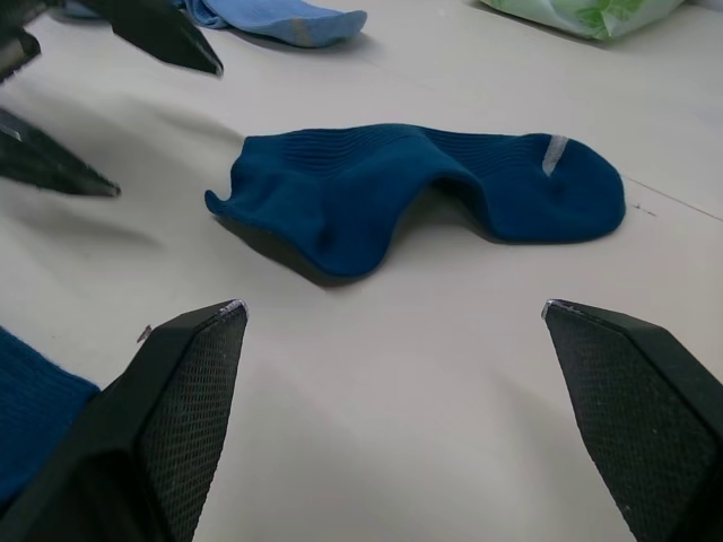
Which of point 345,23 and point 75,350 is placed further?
point 345,23

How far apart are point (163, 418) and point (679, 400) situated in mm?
72

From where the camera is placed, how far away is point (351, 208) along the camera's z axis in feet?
0.601

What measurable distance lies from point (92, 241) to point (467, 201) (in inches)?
6.18

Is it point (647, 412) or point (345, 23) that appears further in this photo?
point (345, 23)

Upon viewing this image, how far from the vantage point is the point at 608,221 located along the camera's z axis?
0.653ft

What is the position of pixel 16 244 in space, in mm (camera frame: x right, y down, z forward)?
(-131, -9, 165)

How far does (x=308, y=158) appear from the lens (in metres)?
0.205

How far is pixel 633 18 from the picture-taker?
35.1 cm

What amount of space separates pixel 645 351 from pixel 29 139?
0.609 feet

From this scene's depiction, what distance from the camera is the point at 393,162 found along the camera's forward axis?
185 mm

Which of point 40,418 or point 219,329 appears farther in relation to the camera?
point 40,418

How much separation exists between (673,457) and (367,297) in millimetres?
112

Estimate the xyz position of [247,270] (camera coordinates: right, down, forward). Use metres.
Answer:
(-0.043, 0.001, 0.169)

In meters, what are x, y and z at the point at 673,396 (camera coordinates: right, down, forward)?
(0.044, 0.018, 0.062)

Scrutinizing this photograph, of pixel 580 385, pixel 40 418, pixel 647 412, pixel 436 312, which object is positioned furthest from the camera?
pixel 436 312

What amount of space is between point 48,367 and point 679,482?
15.1 cm

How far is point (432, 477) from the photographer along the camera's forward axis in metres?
0.121

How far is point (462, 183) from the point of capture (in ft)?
0.612

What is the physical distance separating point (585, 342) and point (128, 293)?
0.475 feet

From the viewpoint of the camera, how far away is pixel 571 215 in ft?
0.648

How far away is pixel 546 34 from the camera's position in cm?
37.8

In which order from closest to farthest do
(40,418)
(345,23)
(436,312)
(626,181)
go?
(40,418), (436,312), (626,181), (345,23)
